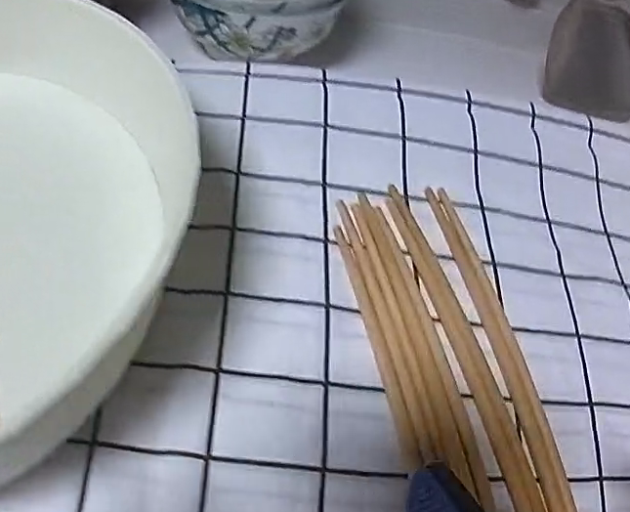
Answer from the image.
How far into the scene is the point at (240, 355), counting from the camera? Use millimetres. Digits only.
255
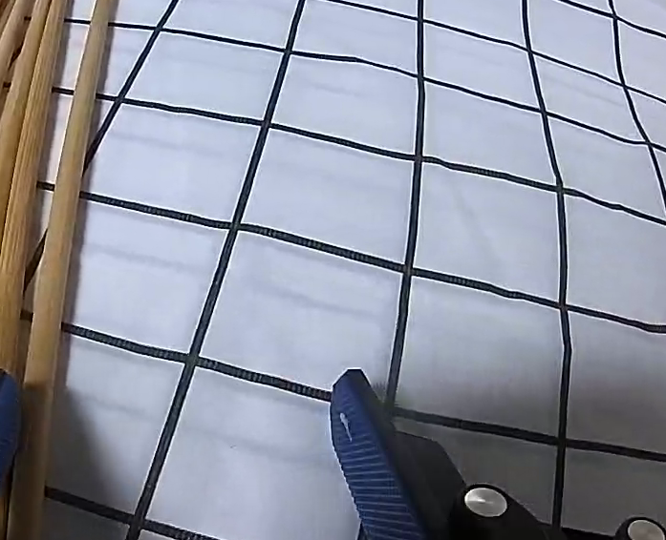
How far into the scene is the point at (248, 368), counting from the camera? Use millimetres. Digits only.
133
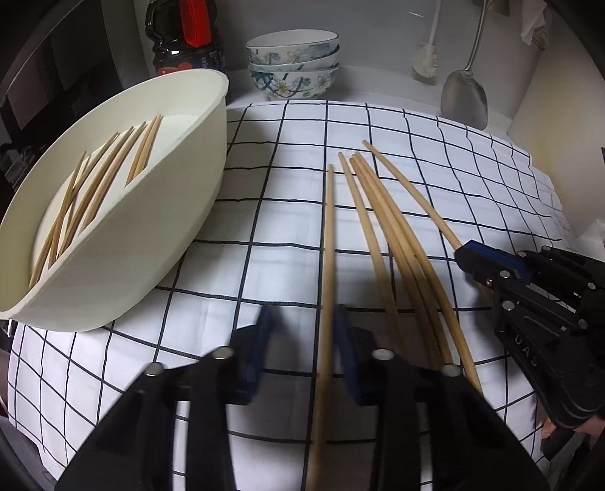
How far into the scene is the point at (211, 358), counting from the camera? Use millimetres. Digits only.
73
